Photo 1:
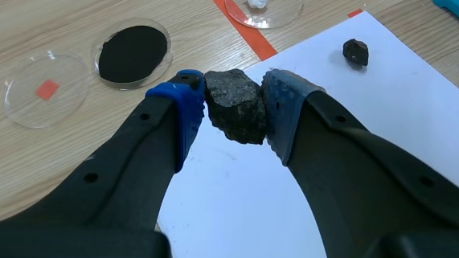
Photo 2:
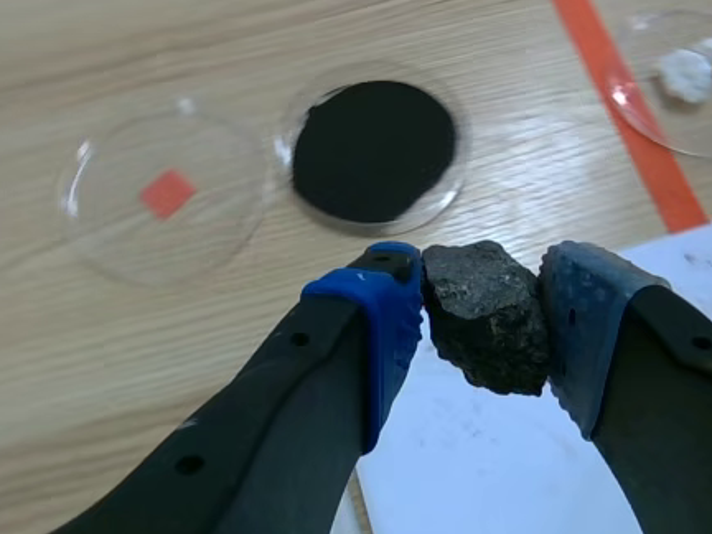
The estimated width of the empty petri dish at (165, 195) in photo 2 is 9.6 centimeters.
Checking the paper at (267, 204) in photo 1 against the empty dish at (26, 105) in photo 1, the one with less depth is the paper.
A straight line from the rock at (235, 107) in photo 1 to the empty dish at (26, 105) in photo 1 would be 28.0 centimeters long.
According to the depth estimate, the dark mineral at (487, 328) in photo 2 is 13.6 centimeters from the camera.
